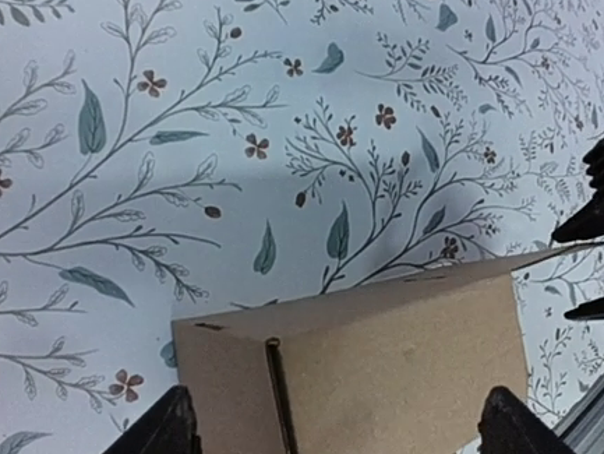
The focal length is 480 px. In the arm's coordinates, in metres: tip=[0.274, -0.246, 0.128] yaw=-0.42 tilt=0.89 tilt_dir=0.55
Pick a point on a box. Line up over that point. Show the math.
Box: pixel (339, 397)
Where the gripper would land: (265, 389)
Gap right in the image ≈ 0.020 m
Gap up in the image ≈ -0.002 m
Image right, in the arm's axes = (cos(yaw), sin(yaw)) = (cos(-0.42), sin(-0.42)) = (0.913, -0.408)
Image up, in the arm's axes = (-sin(yaw), cos(yaw)) = (0.408, 0.913)
Move = gap right · image right + gap up · image up = 0.020 · (0.913, -0.408) + (-0.002) · (0.408, 0.913) = (0.017, -0.010) m
Goal = tip + move = (0.274, -0.246) + (0.017, -0.010) = (0.291, -0.256) m
Length of the move = √(0.017² + (-0.010)²) = 0.01972 m
Already lined up (within 0.02 m)? 0.01972 < 0.02, so yes
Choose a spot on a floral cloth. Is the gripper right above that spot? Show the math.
Floral cloth: pixel (209, 76)
Where the gripper would land: (265, 389)
Gap right in the image ≈ 0.009 m (measured parallel to the ground, though from here the point appears left of the landing spot)
Gap up in the image ≈ 0.135 m
Image right, in the arm's axes = (cos(yaw), sin(yaw)) = (cos(-0.42), sin(-0.42)) = (0.913, -0.408)
Image up, in the arm's axes = (-sin(yaw), cos(yaw)) = (0.408, 0.913)
Move = gap right · image right + gap up · image up = 0.009 · (0.913, -0.408) + 0.135 · (0.408, 0.913) = (0.063, 0.120) m
Goal = tip + move = (0.274, -0.246) + (0.063, 0.120) = (0.337, -0.126) m
Length of the move = √(0.063² + 0.120²) = 0.136 m
Lined up (within 0.02 m)? 0.136 ≥ 0.02, so no
